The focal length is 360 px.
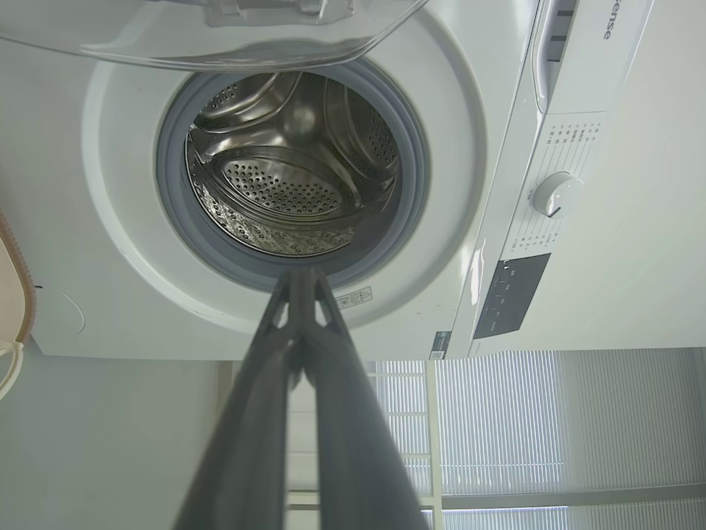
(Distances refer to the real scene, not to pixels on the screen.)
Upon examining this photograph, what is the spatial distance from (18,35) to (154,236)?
26.1 centimetres

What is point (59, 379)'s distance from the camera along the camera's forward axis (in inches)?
26.05

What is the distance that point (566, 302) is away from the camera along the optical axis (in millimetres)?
630

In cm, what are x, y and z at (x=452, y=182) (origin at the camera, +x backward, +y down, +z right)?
(-46.6, -10.4, 12.4)

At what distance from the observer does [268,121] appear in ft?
2.498

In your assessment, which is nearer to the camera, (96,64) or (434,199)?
(96,64)

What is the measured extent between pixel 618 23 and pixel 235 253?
0.531 meters

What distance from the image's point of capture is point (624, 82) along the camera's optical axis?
42.0 centimetres

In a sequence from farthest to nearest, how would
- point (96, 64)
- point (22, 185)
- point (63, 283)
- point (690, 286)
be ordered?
point (690, 286) > point (63, 283) > point (22, 185) > point (96, 64)

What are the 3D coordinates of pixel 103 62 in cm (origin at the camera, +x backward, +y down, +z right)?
(-34.5, -21.2, -26.1)

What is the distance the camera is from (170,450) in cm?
116.9

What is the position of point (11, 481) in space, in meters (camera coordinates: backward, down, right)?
(-0.539, 0.365, -0.571)

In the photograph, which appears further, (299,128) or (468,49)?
(299,128)

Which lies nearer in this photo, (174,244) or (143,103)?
(143,103)

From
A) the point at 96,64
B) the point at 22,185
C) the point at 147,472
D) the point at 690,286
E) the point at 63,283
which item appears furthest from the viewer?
the point at 147,472

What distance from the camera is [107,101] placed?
14.82 inches

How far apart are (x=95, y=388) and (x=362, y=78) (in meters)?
0.864

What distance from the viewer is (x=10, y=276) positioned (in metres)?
0.403

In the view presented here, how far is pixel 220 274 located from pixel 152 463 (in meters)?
0.885

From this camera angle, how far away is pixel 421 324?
58.4 cm

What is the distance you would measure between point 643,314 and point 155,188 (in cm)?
81.9

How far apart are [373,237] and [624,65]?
1.131 feet

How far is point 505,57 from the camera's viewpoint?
14.99 inches
